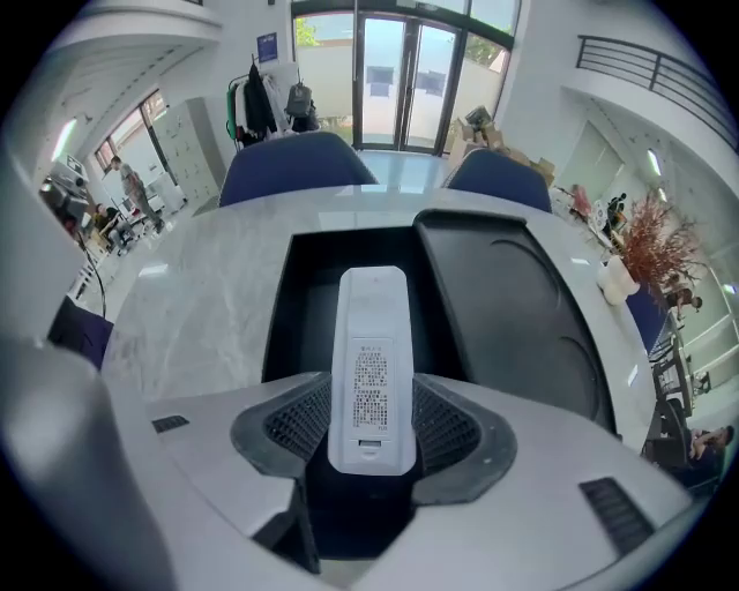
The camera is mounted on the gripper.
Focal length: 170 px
- Please tell me whether the open black storage box at x=304, y=304 or the spot at x=230, y=177 is farther from the camera.
- The spot at x=230, y=177
- Measured from the camera, is the spot at x=442, y=266 farther than the spot at x=311, y=314?
- No
- What is the Euclidean distance between the spot at x=389, y=239 and the open black storage box at x=304, y=304?
- 111 mm
- What is the depth value of the spot at x=379, y=169?
- 2594 mm
- Let me know the depth of the spot at x=389, y=239.
- 174 mm
